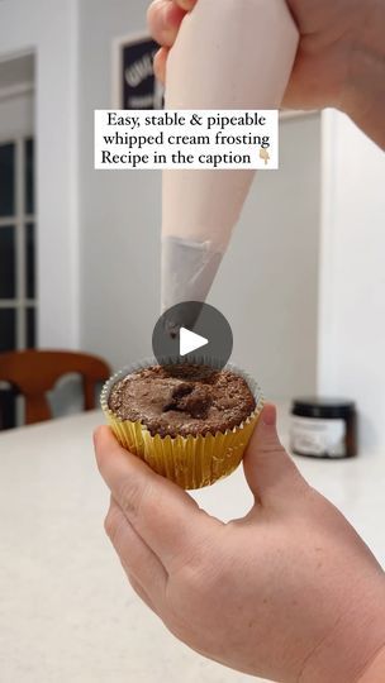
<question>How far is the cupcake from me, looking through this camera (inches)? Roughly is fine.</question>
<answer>~16 inches</answer>
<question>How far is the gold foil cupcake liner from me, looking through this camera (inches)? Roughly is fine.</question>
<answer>~16 inches</answer>
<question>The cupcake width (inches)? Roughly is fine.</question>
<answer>~3 inches</answer>
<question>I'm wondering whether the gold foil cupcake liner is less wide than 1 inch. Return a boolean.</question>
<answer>false</answer>
